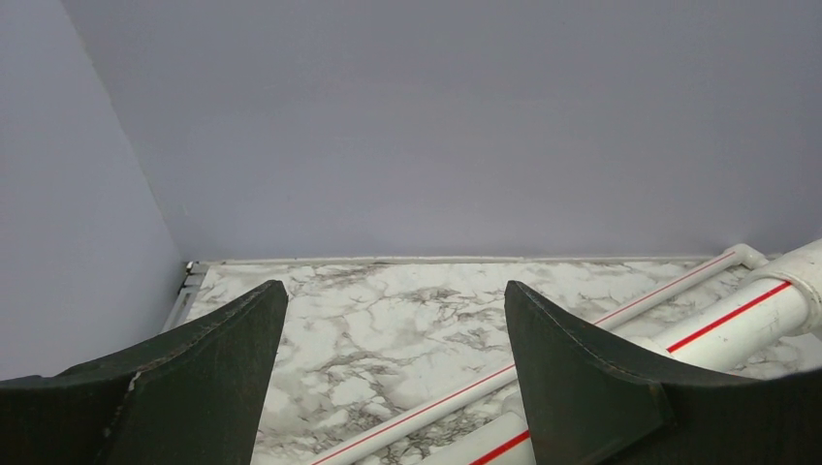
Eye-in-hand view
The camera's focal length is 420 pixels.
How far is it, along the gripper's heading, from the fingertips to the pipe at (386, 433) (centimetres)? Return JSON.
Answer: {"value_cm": 6.1}
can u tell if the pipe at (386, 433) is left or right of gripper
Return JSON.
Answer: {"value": "left"}
